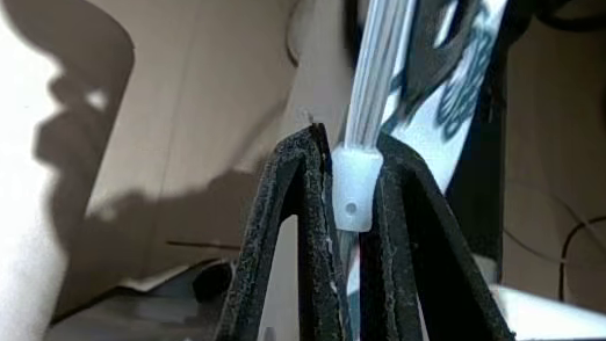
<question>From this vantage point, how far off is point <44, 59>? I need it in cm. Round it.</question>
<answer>Its depth is about 34 cm.</answer>
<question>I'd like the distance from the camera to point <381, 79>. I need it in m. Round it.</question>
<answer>Its depth is about 0.11 m.</answer>
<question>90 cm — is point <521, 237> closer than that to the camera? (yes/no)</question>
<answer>No</answer>
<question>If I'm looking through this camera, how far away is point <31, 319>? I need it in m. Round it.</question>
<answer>It's 0.31 m away.</answer>
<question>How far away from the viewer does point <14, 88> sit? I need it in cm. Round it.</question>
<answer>I'd say 33 cm.</answer>
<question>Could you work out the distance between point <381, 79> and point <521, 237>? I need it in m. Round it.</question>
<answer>Roughly 1.34 m in a straight line.</answer>
